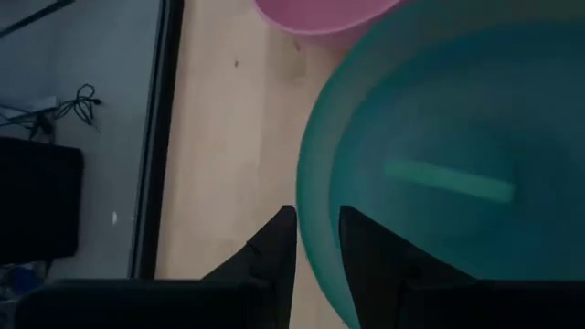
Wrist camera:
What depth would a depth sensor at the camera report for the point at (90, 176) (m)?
1.68

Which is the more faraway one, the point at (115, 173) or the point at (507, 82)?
point at (115, 173)

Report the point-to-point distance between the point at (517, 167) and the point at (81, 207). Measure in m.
2.04

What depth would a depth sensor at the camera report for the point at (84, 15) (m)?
1.95

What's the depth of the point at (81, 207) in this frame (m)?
1.68

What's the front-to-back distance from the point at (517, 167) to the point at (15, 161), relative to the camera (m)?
1.26

